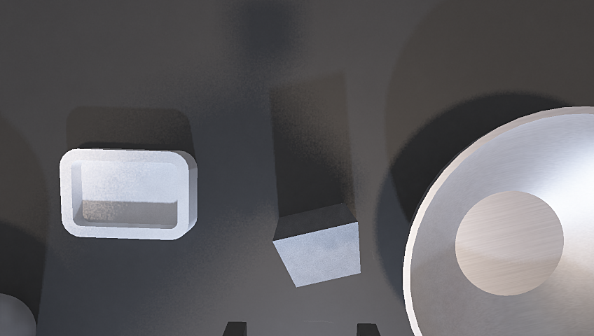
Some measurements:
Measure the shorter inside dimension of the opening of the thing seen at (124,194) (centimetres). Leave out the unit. 4.2
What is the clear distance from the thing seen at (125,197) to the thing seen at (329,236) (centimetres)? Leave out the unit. 5.5
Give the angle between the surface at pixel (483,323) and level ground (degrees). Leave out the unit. 34
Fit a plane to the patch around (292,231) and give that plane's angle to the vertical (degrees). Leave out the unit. 0
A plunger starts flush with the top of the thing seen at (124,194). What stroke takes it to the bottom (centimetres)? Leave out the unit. 0.9
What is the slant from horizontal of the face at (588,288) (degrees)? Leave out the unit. 34
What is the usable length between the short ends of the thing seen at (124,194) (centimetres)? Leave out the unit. 6.6
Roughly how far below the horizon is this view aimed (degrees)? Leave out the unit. 85
